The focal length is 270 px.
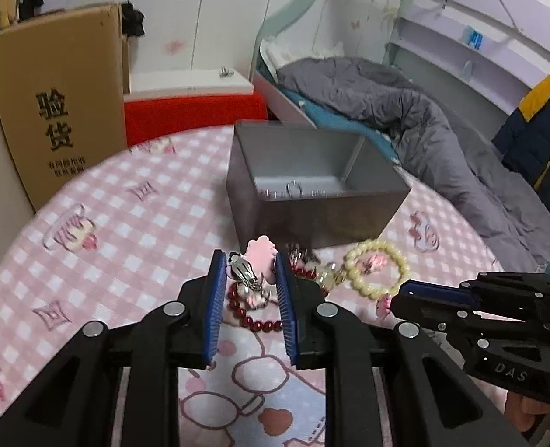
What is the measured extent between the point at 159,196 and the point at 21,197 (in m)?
0.94

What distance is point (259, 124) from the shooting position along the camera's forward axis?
0.23 meters

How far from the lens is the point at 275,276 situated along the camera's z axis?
0.423 feet

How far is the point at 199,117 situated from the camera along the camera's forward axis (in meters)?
1.20

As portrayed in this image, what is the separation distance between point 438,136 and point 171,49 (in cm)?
135.9

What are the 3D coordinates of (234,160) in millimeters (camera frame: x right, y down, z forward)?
(-33, -53, 220)

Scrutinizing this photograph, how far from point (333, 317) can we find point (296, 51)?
5.660 feet

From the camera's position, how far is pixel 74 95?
1.861ft

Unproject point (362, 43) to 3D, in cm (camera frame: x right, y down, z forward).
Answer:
(68.1, -129.5, 159.4)

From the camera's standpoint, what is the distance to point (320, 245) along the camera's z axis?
233 millimetres

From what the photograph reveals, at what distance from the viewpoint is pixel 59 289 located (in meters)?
0.15

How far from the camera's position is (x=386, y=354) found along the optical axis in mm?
69

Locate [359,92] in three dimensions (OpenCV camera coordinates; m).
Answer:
(0.416, -0.610, 1.133)

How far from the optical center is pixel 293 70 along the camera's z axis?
122.0cm

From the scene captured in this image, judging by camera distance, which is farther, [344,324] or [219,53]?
[219,53]

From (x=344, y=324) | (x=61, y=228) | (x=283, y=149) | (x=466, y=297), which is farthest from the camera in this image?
(x=283, y=149)

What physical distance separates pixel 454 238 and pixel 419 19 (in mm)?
2049

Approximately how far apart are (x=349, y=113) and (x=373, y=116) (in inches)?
4.34

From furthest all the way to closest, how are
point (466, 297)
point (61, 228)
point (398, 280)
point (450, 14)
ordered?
point (450, 14) → point (398, 280) → point (61, 228) → point (466, 297)

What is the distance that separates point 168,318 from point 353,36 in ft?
6.75

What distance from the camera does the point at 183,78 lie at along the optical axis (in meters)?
1.17

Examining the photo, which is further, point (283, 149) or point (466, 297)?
point (283, 149)

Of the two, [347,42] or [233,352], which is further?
[347,42]
